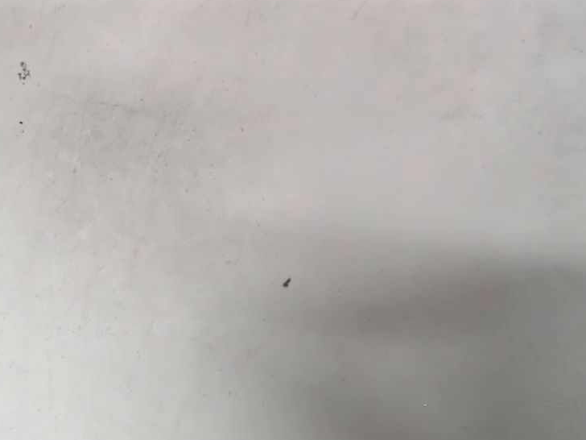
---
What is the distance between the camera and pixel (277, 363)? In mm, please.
166 mm
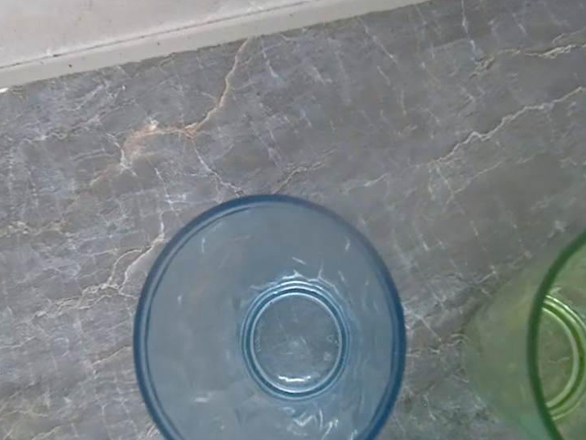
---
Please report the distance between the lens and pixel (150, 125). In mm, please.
331 mm
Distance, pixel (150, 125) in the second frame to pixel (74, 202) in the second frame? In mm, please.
65 mm
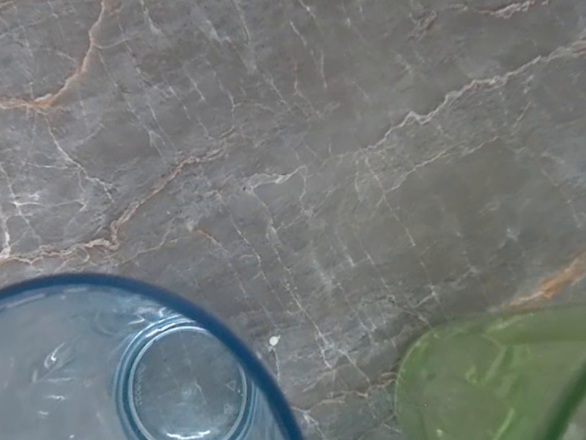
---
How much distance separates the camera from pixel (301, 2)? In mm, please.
246 mm
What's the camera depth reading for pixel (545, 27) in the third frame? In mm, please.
250 mm
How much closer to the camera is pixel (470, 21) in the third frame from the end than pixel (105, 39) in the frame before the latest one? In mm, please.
162 mm
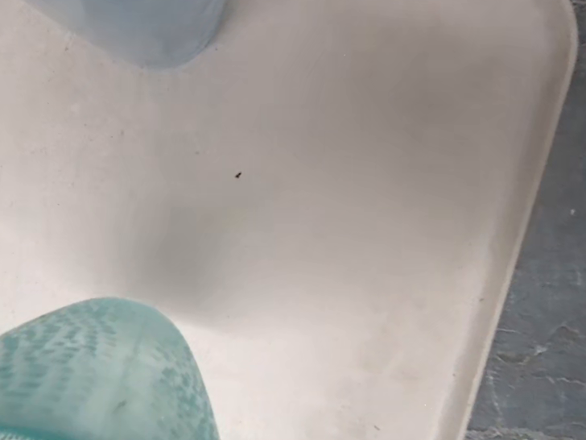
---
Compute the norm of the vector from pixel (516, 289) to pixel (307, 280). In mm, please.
101 mm
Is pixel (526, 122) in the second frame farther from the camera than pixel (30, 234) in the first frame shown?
yep
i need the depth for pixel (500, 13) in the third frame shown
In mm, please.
250 mm
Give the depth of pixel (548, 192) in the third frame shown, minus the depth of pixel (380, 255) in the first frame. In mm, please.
74 mm
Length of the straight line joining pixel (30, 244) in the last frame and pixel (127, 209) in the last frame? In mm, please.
47 mm
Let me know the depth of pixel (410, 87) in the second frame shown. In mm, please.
322 mm
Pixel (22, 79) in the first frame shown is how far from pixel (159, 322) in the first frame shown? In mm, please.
116 mm
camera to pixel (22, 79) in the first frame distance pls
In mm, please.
217 mm
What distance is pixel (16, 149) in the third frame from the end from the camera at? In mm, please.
335 mm
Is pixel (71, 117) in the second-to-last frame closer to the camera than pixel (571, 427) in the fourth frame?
yep
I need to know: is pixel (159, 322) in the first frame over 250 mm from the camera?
nope
